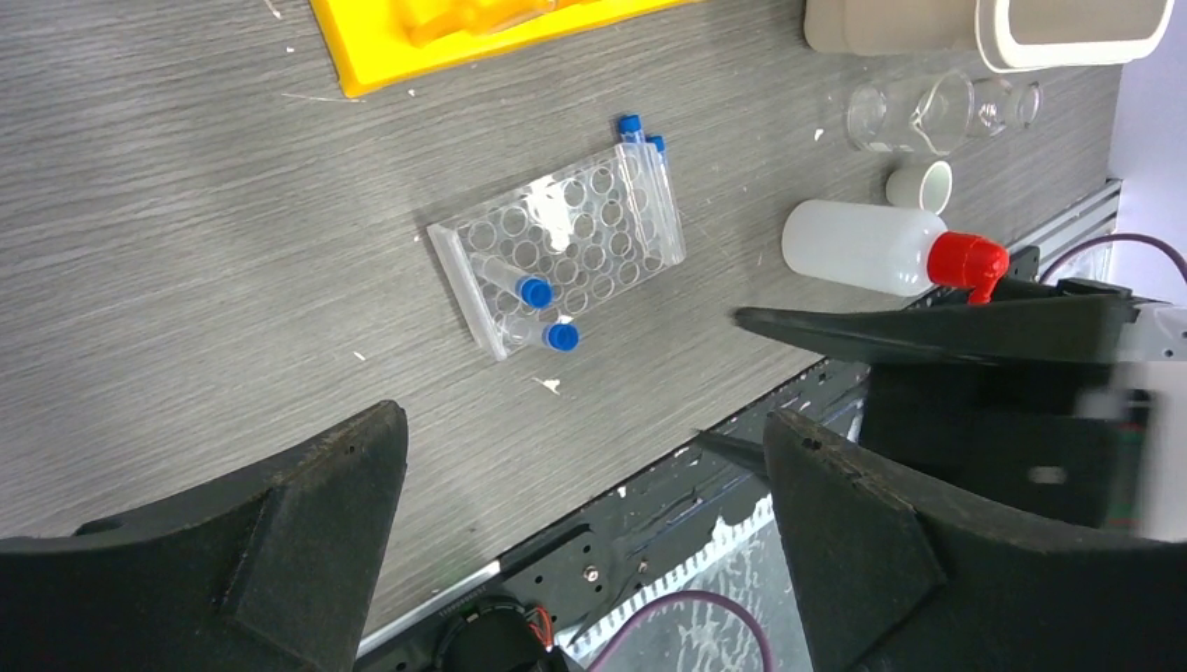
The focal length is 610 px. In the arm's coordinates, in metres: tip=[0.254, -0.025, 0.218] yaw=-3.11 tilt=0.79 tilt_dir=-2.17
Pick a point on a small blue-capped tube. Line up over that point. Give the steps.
Small blue-capped tube: pixel (496, 272)
Spot straight below the gripper: (390, 286)
Gap right in the image ≈ 0.049 m
Gap up in the image ≈ 0.007 m
Image right, in the arm's axes = (cos(yaw), sin(yaw)) = (cos(-3.11), sin(-3.11)) = (-1.000, -0.032)
Image up, in the arm's axes = (-sin(yaw), cos(yaw)) = (0.032, -1.000)
Move = gap right × image right + gap up × image up = 0.049 × (-1.000, -0.032) + 0.007 × (0.032, -1.000) = (-0.049, -0.009) m
Goal = tip + move = (0.254, -0.025) + (-0.049, -0.009) = (0.205, -0.034) m
Length of the move = √((-0.049)² + (-0.009)²) = 0.050 m
Already lined up (within 0.02 m)? 0.050 ≥ 0.02, so no
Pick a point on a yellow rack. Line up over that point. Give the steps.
Yellow rack: pixel (394, 38)
Spot straight below the gripper: (390, 286)
Gap right in the image ≈ 0.007 m
Gap up in the image ≈ 0.119 m
Image right, in the arm's axes = (cos(yaw), sin(yaw)) = (cos(-3.11), sin(-3.11)) = (-1.000, -0.032)
Image up, in the arm's axes = (-sin(yaw), cos(yaw)) = (0.032, -1.000)
Move = gap right × image right + gap up × image up = 0.007 × (-1.000, -0.032) + 0.119 × (0.032, -1.000) = (-0.003, -0.119) m
Goal = tip + move = (0.254, -0.025) + (-0.003, -0.119) = (0.251, -0.144) m
Length of the move = √((-0.003)² + (-0.119)²) = 0.119 m
Already lined up (within 0.02 m)? 0.119 ≥ 0.02, so no
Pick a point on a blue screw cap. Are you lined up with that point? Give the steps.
Blue screw cap: pixel (562, 336)
Spot straight below the gripper: (390, 286)
Gap right in the image ≈ 0.059 m
Gap up in the image ≈ -0.017 m
Image right, in the arm's axes = (cos(yaw), sin(yaw)) = (cos(-3.11), sin(-3.11)) = (-1.000, -0.032)
Image up, in the arm's axes = (-sin(yaw), cos(yaw)) = (0.032, -1.000)
Move = gap right × image right + gap up × image up = 0.059 × (-1.000, -0.032) + (-0.017) × (0.032, -1.000) = (-0.060, 0.015) m
Goal = tip + move = (0.254, -0.025) + (-0.060, 0.015) = (0.194, -0.010) m
Length of the move = √((-0.060)² + 0.015²) = 0.062 m
Lined up (within 0.02 m)? 0.062 ≥ 0.02, so no
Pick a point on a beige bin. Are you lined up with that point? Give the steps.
Beige bin: pixel (925, 31)
Spot straight below the gripper: (390, 286)
Gap right in the image ≈ 0.288 m
Gap up in the image ≈ 0.137 m
Image right, in the arm's axes = (cos(yaw), sin(yaw)) = (cos(-3.11), sin(-3.11)) = (-1.000, -0.032)
Image up, in the arm's axes = (-sin(yaw), cos(yaw)) = (0.032, -1.000)
Move = gap right × image right + gap up × image up = 0.288 × (-1.000, -0.032) + 0.137 × (0.032, -1.000) = (-0.284, -0.146) m
Goal = tip + move = (0.254, -0.025) + (-0.284, -0.146) = (-0.030, -0.171) m
Length of the move = √((-0.284)² + (-0.146)²) = 0.319 m
Lined up (within 0.02 m)? 0.319 ≥ 0.02, so no
